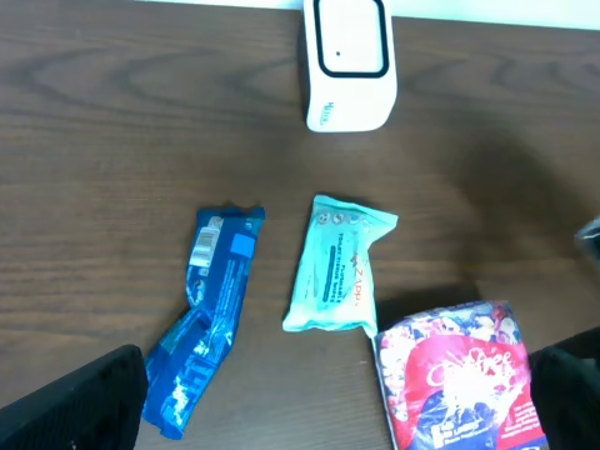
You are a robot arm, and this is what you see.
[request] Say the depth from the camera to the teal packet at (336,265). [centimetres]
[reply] Around 34.6 cm.
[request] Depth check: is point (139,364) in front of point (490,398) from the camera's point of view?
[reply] Yes.
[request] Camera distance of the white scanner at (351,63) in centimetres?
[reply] That's 38.4 cm.
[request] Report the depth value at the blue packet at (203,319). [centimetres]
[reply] It's roughly 32.4 cm from the lens.
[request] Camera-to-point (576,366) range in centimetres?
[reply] I'd say 7.5 cm.
